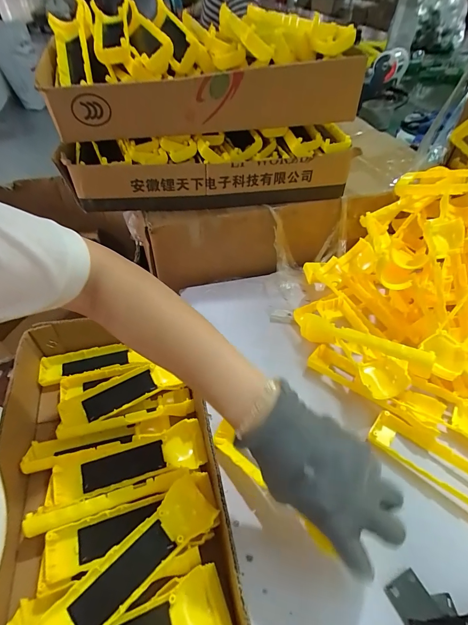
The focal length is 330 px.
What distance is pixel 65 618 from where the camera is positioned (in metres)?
0.268

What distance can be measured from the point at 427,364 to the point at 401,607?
0.233 meters

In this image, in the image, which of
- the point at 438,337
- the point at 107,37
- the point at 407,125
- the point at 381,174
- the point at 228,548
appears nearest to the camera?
the point at 228,548

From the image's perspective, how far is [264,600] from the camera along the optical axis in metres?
0.288

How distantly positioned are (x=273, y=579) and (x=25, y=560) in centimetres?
24.6

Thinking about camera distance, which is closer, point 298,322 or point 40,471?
point 40,471

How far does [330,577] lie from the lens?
0.300 meters

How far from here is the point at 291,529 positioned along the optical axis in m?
0.324

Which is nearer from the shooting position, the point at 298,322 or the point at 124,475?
the point at 124,475

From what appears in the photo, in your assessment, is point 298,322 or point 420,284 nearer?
point 420,284

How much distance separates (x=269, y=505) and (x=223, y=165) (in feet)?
1.430

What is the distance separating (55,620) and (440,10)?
2.448m

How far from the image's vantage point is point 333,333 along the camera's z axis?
441 millimetres

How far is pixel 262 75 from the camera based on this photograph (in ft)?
1.431

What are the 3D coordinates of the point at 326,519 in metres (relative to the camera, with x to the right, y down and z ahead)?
(0.068, 0.151, 0.240)

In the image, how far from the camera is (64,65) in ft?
1.395

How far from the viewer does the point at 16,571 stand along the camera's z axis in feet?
1.042

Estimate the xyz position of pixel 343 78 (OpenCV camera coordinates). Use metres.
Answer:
(0.157, -0.336, 0.467)

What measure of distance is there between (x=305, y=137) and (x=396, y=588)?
571 mm

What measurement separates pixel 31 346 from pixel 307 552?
1.346ft

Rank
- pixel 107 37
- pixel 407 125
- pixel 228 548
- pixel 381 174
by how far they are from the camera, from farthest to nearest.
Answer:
pixel 407 125
pixel 381 174
pixel 107 37
pixel 228 548

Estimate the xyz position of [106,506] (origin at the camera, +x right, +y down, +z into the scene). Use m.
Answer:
(-0.128, 0.196, 0.329)

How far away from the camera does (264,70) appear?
422 millimetres
